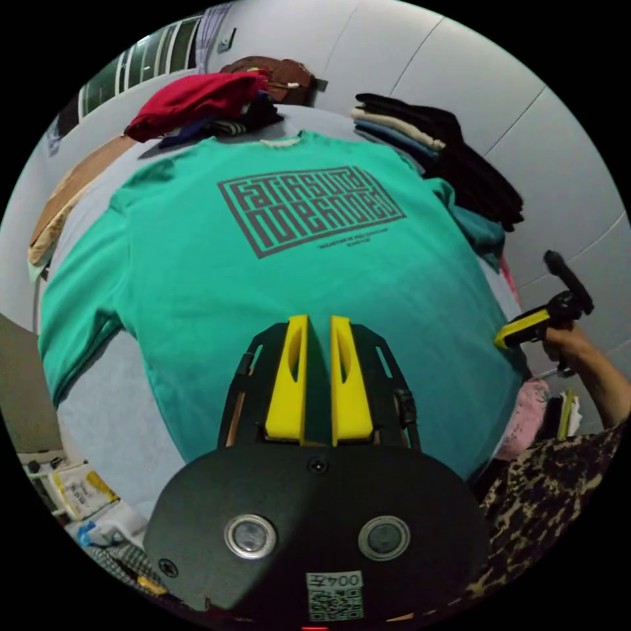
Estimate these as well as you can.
> Between the surface at x=263, y=188 and the surface at x=401, y=239, how far is it?
approx 23cm
> Between the surface at x=199, y=250 and the surface at x=243, y=205, how far is it?
approx 9cm
> Between the surface at x=288, y=292 and the surface at x=309, y=175, how far is it?
approx 23cm
> Depth comparison between the surface at x=309, y=175 and the surface at x=288, y=292: which is farther?
The surface at x=309, y=175 is further.
